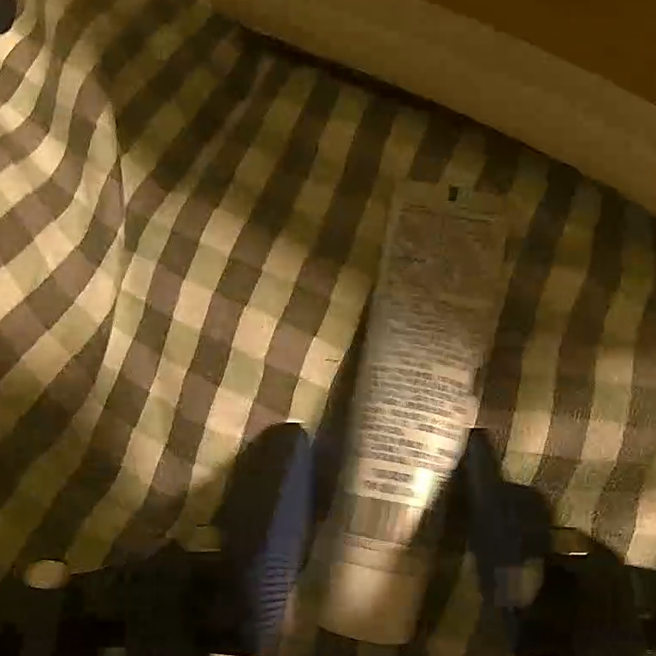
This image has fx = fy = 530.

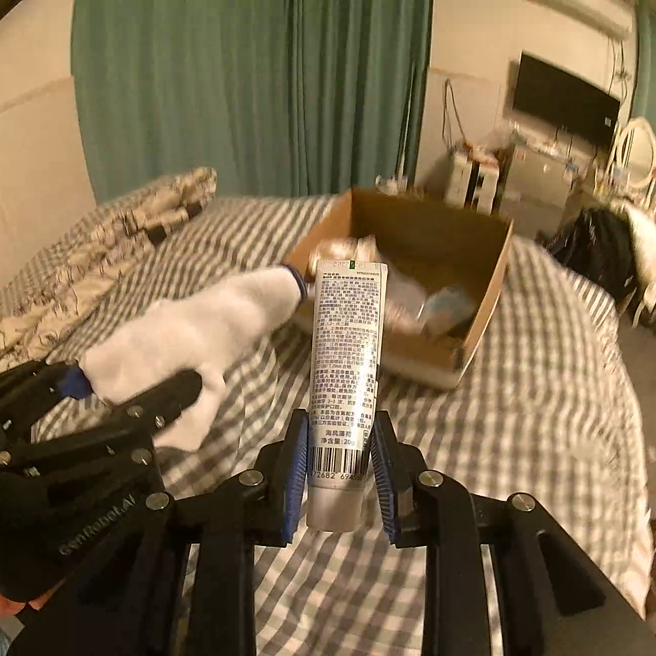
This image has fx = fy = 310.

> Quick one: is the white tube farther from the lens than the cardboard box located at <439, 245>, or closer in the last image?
closer
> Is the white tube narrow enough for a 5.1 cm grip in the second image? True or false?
true
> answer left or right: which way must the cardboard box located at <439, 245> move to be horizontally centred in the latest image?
left
